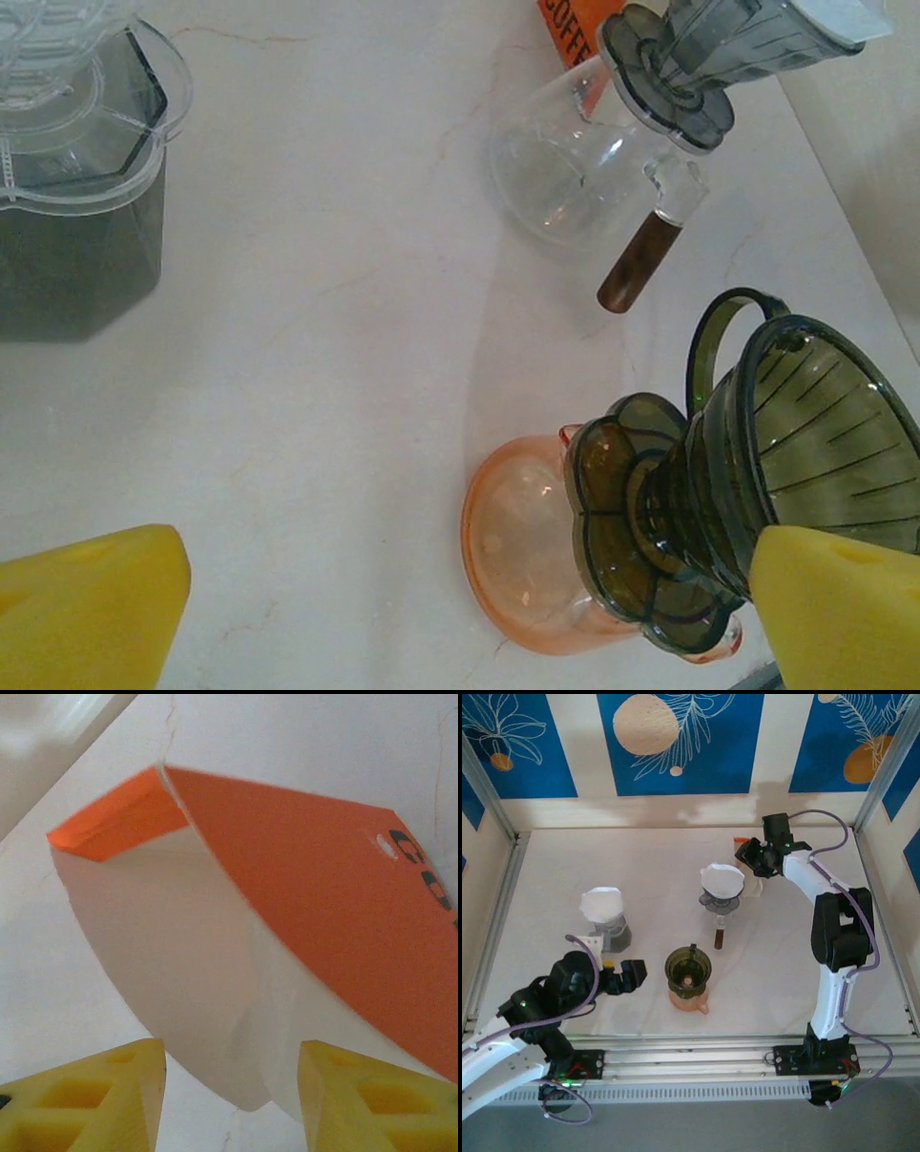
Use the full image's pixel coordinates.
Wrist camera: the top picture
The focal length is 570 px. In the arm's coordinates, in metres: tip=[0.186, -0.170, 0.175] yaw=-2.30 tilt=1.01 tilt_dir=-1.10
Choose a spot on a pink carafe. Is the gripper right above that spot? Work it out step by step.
Pink carafe: pixel (525, 554)
Where the gripper would land: (260, 596)
Offset right in the image ≈ 0.124 m
Offset up in the image ≈ 0.021 m
Image right, in the arm's axes = (cos(yaw), sin(yaw)) = (cos(-2.30), sin(-2.30)) = (-0.666, -0.746)
Image up, in the arm's axes = (-sin(yaw), cos(yaw)) = (0.746, -0.666)
Move = offset right · image right + offset up · image up = 0.124 · (-0.666, -0.746) + 0.021 · (0.746, -0.666) = (-0.067, -0.106) m
New position = tip + move = (0.186, -0.170) + (-0.067, -0.106) = (0.119, -0.276) m
Distance to move = √((-0.067)² + (-0.106)²) = 0.125 m
Lined up (within 0.02 m)? 0.125 ≥ 0.02, so no
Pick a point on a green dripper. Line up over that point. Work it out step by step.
Green dripper: pixel (784, 460)
Where the gripper would land: (260, 596)
Offset right in the image ≈ 0.155 m
Offset up in the image ≈ 0.042 m
Image right, in the arm's axes = (cos(yaw), sin(yaw)) = (cos(-2.30), sin(-2.30)) = (-0.666, -0.746)
Image up, in the arm's axes = (-sin(yaw), cos(yaw)) = (0.746, -0.666)
Move = offset right · image right + offset up · image up = 0.155 · (-0.666, -0.746) + 0.042 · (0.746, -0.666) = (-0.072, -0.144) m
New position = tip + move = (0.186, -0.170) + (-0.072, -0.144) = (0.114, -0.314) m
Distance to move = √((-0.072)² + (-0.144)²) = 0.161 m
Lined up to begin with (within 0.02 m)? 0.161 ≥ 0.02, so no
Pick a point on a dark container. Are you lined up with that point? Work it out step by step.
Dark container: pixel (89, 271)
Where the gripper would land: (260, 596)
Offset right in the image ≈ -0.081 m
Offset up in the image ≈ 0.095 m
Image right, in the arm's axes = (cos(yaw), sin(yaw)) = (cos(-2.30), sin(-2.30)) = (-0.666, -0.746)
Image up, in the arm's axes = (-sin(yaw), cos(yaw)) = (0.746, -0.666)
Move = offset right · image right + offset up · image up = -0.081 · (-0.666, -0.746) + 0.095 · (0.746, -0.666) = (0.125, -0.003) m
New position = tip + move = (0.186, -0.170) + (0.125, -0.003) = (0.311, -0.173) m
Distance to move = √(0.125² + (-0.003)²) = 0.125 m
Lined up (within 0.02 m)? 0.125 ≥ 0.02, so no
